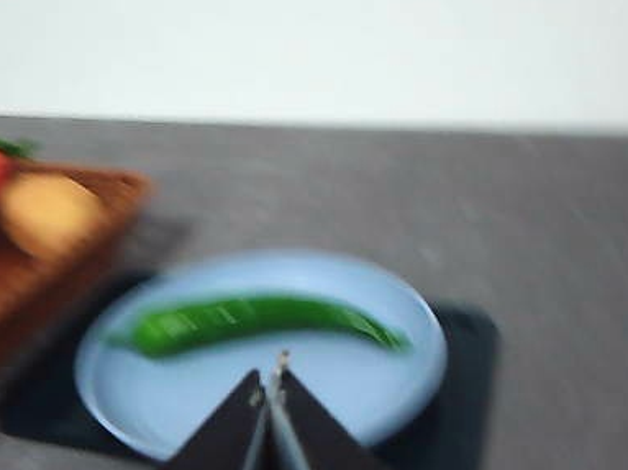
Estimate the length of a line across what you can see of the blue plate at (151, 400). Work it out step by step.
True size: about 20.1 cm
Edges: (76, 365), (443, 339)
Apparent size = sqrt((443 - 76)^2 + (365 - 339)^2) = 368 px
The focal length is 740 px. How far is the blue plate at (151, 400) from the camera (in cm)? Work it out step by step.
Distance = focal length * true size / apparent size = 740 * 20.1 / 368 = 40.4 cm
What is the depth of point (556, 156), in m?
0.659
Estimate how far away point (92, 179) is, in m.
0.555
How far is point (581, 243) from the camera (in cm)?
52.2
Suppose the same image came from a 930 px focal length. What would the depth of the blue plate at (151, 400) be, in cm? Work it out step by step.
Distance = focal length * true size / apparent size = 930 * 20.1 / 368 = 50.8 cm
